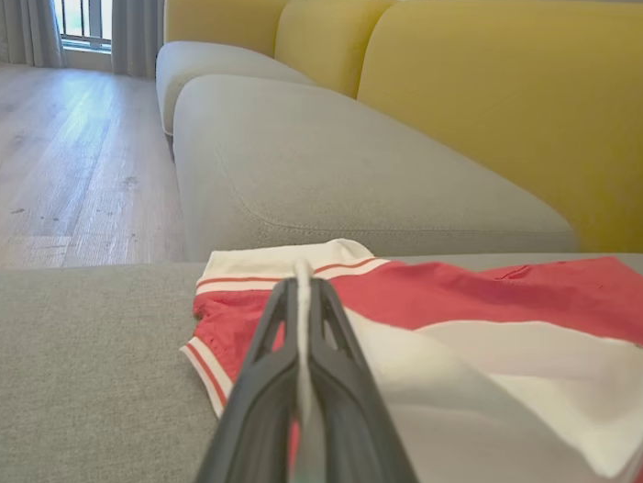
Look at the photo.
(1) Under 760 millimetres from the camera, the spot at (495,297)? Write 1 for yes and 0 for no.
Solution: 1
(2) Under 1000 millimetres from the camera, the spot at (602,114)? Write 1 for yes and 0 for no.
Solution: 1
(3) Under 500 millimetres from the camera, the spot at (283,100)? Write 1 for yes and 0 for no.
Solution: 0
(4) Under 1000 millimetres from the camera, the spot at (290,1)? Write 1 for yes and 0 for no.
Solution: 0
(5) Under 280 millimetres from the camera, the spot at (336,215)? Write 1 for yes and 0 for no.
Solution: 0
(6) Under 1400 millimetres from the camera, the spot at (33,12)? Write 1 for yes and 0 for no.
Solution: 0
